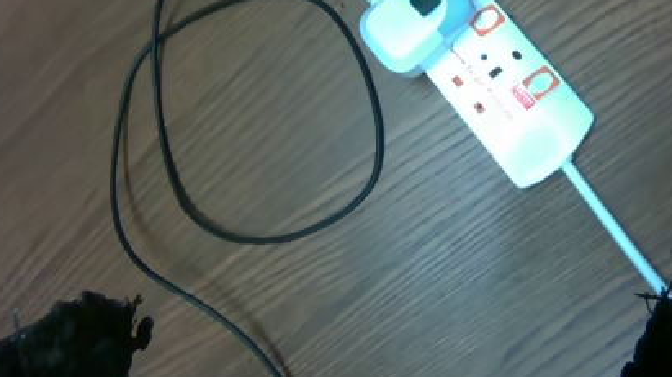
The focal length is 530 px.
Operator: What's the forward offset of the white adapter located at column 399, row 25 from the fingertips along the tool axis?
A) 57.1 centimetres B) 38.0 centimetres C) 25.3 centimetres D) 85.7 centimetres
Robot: C
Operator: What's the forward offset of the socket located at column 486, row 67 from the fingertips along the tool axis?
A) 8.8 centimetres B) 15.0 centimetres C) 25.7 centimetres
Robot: C
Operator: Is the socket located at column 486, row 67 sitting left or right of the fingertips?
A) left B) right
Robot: B
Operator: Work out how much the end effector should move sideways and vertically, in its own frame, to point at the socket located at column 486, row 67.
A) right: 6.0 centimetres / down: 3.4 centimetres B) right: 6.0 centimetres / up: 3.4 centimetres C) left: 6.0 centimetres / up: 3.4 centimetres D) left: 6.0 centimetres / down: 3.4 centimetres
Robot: A
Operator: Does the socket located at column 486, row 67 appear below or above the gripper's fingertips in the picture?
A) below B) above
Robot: B
